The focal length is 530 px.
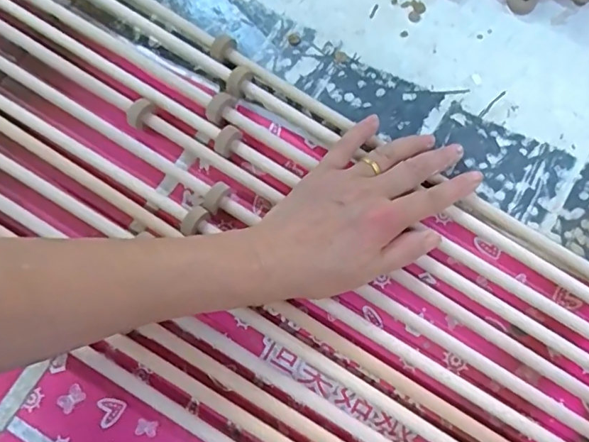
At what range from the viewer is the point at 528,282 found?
38.5cm

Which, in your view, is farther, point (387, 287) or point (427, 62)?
point (427, 62)

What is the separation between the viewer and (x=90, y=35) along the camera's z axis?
0.483 meters

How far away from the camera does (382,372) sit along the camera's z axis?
14.76 inches

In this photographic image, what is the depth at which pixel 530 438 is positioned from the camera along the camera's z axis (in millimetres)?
350

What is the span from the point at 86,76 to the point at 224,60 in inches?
4.77

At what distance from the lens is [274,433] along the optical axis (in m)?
0.366

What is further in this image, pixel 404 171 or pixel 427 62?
pixel 427 62

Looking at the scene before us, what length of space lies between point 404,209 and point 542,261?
118 mm

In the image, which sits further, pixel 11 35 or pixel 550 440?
pixel 11 35

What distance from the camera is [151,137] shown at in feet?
1.448

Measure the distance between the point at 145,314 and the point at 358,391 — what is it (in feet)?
0.516

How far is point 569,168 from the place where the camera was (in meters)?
0.409

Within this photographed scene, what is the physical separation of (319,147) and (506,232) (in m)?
0.164

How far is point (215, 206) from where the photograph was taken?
410mm

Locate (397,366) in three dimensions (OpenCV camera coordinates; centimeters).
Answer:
(7.5, 10.5, 37.5)

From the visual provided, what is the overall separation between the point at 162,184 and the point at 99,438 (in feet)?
0.631

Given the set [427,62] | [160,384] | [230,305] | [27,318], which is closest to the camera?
[27,318]

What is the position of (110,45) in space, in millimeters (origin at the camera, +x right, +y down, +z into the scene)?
(-161, -155, 479)

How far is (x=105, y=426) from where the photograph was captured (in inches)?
14.90

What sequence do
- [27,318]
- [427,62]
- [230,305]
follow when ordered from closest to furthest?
[27,318] < [230,305] < [427,62]

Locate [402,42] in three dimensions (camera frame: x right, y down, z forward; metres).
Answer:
(0.095, -0.156, 0.457)

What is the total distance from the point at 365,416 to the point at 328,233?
133mm
